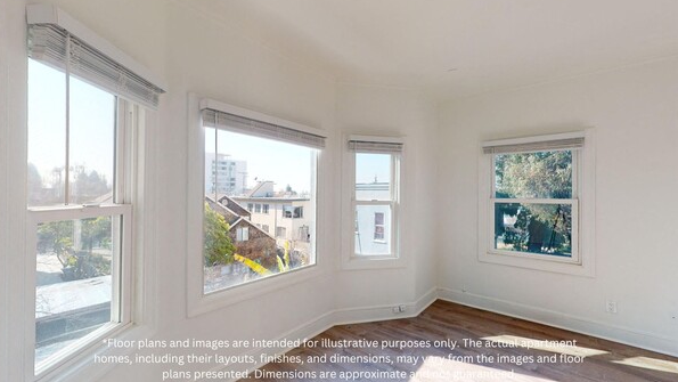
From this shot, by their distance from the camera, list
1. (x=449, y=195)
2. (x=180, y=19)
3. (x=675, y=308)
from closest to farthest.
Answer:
(x=180, y=19), (x=675, y=308), (x=449, y=195)

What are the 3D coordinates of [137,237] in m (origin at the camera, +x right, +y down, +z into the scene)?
(-1.11, 0.26, 1.72)

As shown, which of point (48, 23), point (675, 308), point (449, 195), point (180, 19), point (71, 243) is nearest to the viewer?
point (48, 23)

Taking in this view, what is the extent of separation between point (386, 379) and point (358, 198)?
5.69 feet

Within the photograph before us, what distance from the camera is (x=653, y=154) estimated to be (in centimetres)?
284

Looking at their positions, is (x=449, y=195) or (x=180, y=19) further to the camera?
(x=449, y=195)

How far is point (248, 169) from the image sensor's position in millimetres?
2474

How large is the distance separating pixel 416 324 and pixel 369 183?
5.26 ft

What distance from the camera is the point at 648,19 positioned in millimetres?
2184

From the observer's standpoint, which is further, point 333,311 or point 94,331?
point 333,311

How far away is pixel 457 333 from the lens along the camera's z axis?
10.3 ft

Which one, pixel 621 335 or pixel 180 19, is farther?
pixel 621 335

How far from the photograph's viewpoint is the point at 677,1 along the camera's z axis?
6.49 feet

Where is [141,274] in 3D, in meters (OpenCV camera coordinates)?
(-1.08, 0.46, 1.72)

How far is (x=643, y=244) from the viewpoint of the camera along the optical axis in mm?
2869

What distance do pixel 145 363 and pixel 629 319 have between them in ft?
13.1

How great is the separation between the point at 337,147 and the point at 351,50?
988mm

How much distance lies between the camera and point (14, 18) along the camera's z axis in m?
1.04

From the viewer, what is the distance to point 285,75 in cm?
278

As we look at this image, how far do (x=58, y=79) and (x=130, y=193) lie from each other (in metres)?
0.64

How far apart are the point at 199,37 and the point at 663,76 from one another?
3.90 metres

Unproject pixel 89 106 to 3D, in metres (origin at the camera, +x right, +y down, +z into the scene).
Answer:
(-1.16, -0.39, 1.46)

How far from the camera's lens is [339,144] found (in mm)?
3335
